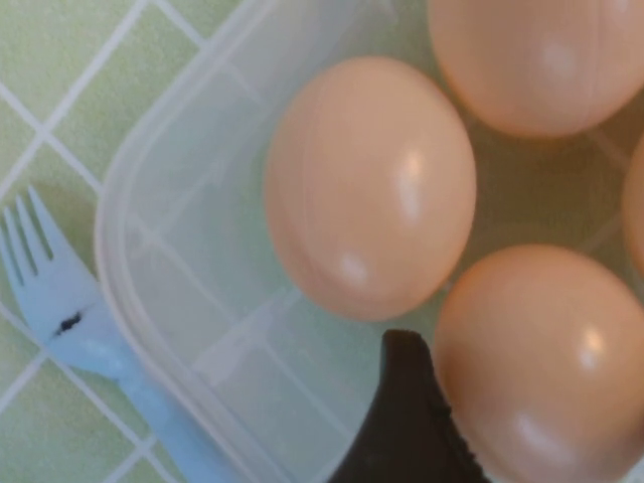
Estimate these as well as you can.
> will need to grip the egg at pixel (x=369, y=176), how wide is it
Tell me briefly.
Somewhere near 4.3 centimetres.
